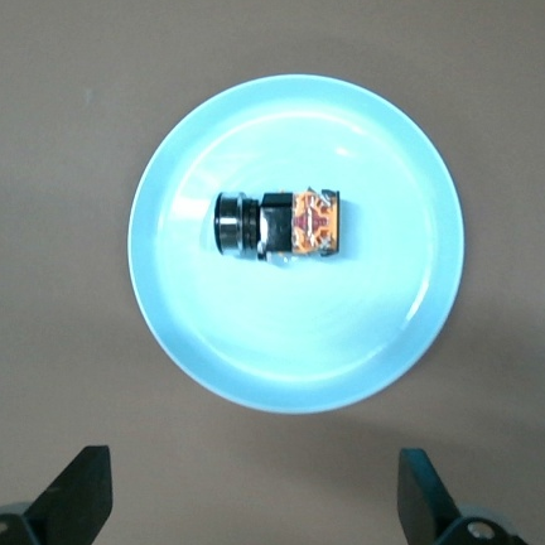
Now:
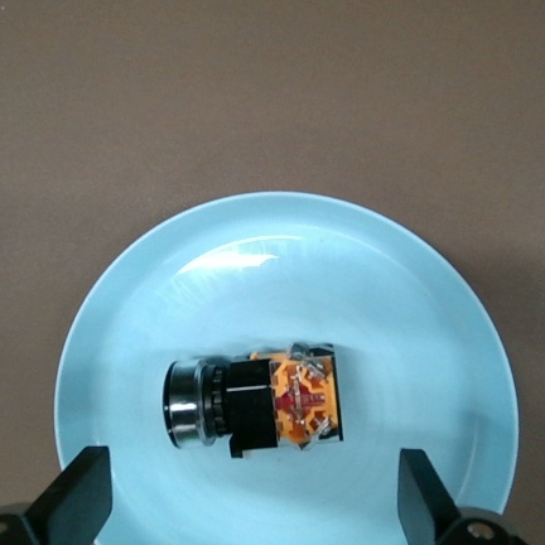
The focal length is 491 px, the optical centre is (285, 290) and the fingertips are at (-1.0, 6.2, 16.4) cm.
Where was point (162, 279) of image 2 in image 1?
[214, 138]
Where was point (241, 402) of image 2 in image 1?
[270, 218]
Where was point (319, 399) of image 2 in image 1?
[325, 221]
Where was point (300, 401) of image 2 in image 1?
[311, 223]
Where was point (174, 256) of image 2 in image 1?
[226, 121]
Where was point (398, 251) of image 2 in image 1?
[390, 128]
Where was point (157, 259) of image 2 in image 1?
[212, 122]
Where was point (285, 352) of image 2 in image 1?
[303, 191]
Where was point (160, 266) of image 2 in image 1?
[214, 128]
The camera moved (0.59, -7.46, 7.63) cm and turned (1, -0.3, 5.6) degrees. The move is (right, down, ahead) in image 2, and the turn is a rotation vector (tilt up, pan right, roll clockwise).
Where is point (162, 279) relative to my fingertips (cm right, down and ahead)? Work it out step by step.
Match in image 1: (214, 138)
Lens distortion: small
Corrected for the turn = (214, 138) rotated by (-1, 0.3, -5.6) degrees = (203, 155)
Shift in y = 155 - 279 = -124 px
Pixels from centre = 155 - 290 = -135 px
Depth = (focal length * move down - pixels from centre * move ahead) / shift = (491 * (-7.46) - (-135) * 7.63) / (-124) = (-3662.86 - (-1030.05)) / (-124) = -2632.81 / (-124) = 21.2 cm
Right of the camera = (x - centre x) * depth / focal length = (162 - 285) * 21.2 / 491 = -5.3 cm
Down from the camera = (y - centre y) * depth / focal length = (279 - 290) * 21.2 / 491 = -0.5 cm
Offset = (right, down, depth) - fingertips = (-5.3, -0.5, 21.2) - (-1.0, 6.2, 16.4) = (-4.3, -6.7, 4.8) cm
Would the fingertips close on that exact spot? no
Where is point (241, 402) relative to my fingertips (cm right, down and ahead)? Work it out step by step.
Match in image 1: (270, 218)
Lens distortion: small
Corrected for the turn = (270, 218) rotated by (-1, 0.3, -5.6) degrees = (266, 228)
Shift in y = 228 - 402 = -174 px
Pixels from centre = 228 - 290 = -62 px
Depth = (focal length * move down - pixels from centre * move ahead) / shift = (491 * (-7.46) - (-62) * 7.63) / (-174) = (-3662.86 - (-473.06)) / (-174) = -3189.8 / (-174) = 18.3 cm
Right of the camera = (x - centre x) * depth / focal length = (241 - 285) * 18.3 / 491 = -1.6 cm
Down from the camera = (y - centre y) * depth / focal length = (402 - 290) * 18.3 / 491 = 4.2 cm
Offset = (right, down, depth) - fingertips = (-1.6, 4.2, 18.3) - (-1.0, 6.2, 16.4) = (-0.6, -2.0, 1.9) cm
Would the fingertips close on that exact spot? no
